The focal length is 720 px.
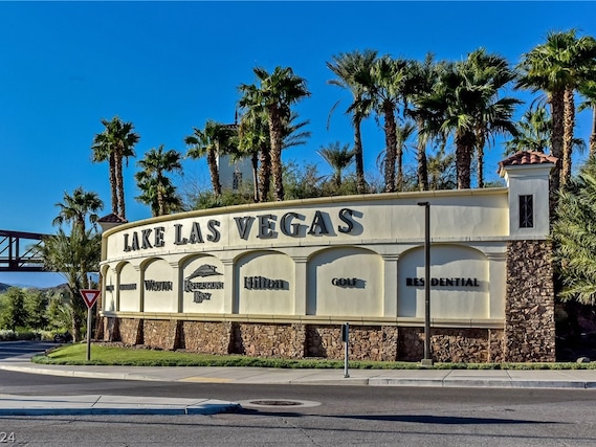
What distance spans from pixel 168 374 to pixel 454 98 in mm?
17807

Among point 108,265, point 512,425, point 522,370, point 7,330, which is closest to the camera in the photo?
point 512,425

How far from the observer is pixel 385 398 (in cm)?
1557

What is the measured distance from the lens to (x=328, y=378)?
20299 mm

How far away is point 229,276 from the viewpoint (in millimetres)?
29519

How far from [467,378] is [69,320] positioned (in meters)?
45.7

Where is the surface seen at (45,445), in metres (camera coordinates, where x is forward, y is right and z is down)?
(9.93, -3.52, 3.10)

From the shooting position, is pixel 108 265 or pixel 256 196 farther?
pixel 256 196

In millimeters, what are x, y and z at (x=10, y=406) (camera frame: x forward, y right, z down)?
(13154, -5312, 3393)

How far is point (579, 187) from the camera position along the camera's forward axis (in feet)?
87.3

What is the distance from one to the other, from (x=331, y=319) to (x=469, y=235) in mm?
5963

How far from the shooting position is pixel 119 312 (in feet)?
121

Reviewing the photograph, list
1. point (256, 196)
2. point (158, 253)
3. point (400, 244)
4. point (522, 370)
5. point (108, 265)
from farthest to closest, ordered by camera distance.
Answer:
point (256, 196) → point (108, 265) → point (158, 253) → point (400, 244) → point (522, 370)

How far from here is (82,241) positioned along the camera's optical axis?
4938 cm

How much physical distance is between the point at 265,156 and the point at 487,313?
922 inches

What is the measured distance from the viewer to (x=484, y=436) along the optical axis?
10.7 metres

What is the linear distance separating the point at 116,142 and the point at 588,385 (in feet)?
137

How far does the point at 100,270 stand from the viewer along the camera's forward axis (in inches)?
1655

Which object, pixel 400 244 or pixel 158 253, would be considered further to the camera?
pixel 158 253

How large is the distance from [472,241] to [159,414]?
1478cm

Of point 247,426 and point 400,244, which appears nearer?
point 247,426

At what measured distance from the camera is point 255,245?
94.0 ft

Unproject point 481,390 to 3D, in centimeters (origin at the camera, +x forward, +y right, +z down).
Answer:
(1709, 436, 399)
